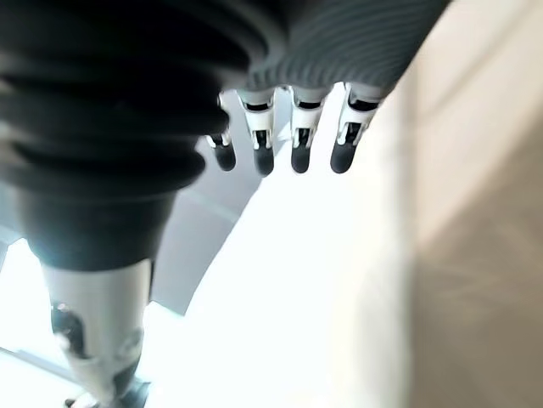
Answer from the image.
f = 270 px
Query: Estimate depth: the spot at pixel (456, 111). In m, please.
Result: The camera is 0.275 m from the spot at pixel (456, 111).
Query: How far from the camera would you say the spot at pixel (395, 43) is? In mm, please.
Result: Its depth is about 65 mm.
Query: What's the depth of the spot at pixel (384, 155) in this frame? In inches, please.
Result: Estimated at 13.5 in.
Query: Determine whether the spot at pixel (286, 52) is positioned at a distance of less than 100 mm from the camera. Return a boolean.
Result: true
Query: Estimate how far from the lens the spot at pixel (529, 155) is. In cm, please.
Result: Depth: 21.1 cm.
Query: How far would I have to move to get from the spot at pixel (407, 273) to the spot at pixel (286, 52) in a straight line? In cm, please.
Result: roughly 25.0 cm
